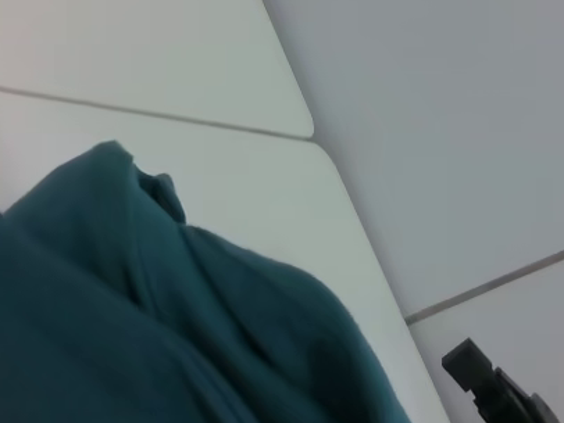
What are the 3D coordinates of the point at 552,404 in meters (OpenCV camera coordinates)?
(0.202, 0.145, 0.647)

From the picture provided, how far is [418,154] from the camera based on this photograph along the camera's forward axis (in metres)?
0.698

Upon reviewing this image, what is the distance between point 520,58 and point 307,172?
184 millimetres

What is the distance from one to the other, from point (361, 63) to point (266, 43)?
0.085 m

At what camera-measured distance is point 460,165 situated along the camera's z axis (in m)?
0.679

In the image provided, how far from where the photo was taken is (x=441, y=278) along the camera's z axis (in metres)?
0.692

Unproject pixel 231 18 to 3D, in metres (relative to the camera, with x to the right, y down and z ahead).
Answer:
(-0.042, -0.160, 0.700)

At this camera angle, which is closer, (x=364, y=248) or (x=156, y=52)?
(x=156, y=52)

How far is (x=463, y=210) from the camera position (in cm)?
68.0

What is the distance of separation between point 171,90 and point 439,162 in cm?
24.0

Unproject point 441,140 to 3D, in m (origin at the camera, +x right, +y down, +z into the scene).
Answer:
(0.128, -0.057, 0.688)

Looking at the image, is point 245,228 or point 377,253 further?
point 377,253

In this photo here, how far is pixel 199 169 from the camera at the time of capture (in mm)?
550

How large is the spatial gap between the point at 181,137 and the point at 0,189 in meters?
0.171

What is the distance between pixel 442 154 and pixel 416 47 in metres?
0.091

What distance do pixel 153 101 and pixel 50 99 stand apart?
0.308 feet

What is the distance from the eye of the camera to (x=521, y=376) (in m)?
0.658

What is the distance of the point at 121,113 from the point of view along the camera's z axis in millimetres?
505

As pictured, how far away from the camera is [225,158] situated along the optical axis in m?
0.584

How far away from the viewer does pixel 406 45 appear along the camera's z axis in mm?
700

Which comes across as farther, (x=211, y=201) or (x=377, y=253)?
(x=377, y=253)
